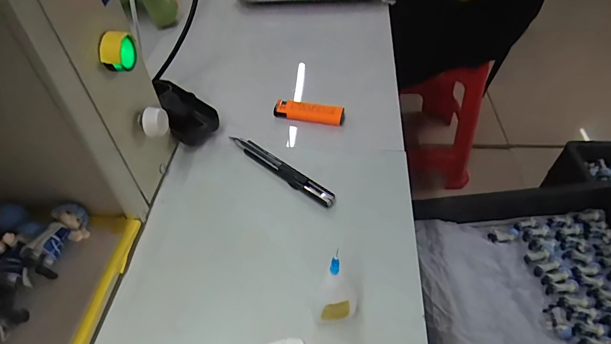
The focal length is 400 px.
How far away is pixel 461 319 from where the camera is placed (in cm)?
78.4

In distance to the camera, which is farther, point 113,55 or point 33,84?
point 113,55

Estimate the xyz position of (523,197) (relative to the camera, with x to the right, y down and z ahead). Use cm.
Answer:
(48.3, 5.7, 89.2)

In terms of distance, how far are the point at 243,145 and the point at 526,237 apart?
745 mm

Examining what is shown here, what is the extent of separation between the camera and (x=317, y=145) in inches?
18.06

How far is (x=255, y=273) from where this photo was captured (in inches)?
13.74

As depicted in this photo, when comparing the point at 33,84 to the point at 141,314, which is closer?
the point at 33,84

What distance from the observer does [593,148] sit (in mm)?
1109

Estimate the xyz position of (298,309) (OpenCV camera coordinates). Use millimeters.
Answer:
(-6, 111, 324)

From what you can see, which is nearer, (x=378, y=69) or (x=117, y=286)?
(x=117, y=286)

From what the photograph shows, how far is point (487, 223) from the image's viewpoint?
92.1cm

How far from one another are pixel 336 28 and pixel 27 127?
45.3cm

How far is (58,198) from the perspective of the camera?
0.355 meters

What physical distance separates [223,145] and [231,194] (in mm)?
68

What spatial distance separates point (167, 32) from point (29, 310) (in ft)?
1.364

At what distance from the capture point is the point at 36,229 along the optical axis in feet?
1.086

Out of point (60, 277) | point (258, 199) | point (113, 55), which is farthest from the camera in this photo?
point (258, 199)

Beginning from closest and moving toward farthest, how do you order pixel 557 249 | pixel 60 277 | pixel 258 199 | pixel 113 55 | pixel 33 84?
pixel 33 84
pixel 113 55
pixel 60 277
pixel 258 199
pixel 557 249

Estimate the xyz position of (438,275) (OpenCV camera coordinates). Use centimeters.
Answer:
(27.7, 21.4, 83.8)

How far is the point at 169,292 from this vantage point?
0.333m

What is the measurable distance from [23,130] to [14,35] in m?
0.085

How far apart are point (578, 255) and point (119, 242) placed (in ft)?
2.971

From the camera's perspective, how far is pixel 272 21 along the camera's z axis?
631mm
